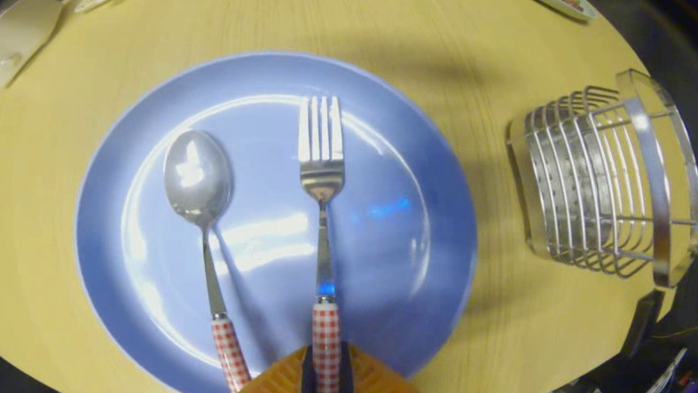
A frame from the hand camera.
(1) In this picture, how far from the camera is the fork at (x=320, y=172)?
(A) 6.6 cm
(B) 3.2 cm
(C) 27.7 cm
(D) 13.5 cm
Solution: D
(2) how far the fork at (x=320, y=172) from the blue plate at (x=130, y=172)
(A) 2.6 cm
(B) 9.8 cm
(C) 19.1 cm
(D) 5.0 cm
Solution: B
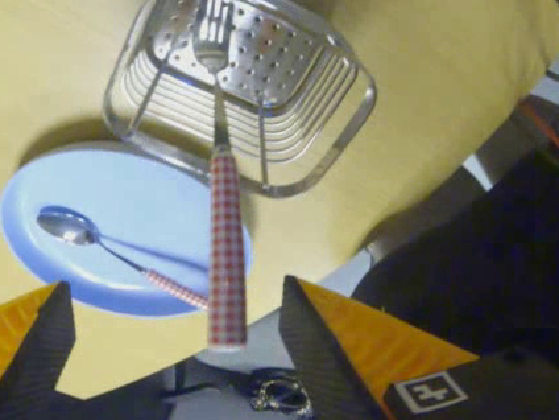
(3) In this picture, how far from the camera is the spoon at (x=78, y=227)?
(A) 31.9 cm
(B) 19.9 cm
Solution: A
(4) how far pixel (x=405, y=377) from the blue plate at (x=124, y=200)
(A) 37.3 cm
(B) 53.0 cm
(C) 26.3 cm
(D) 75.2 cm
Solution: C
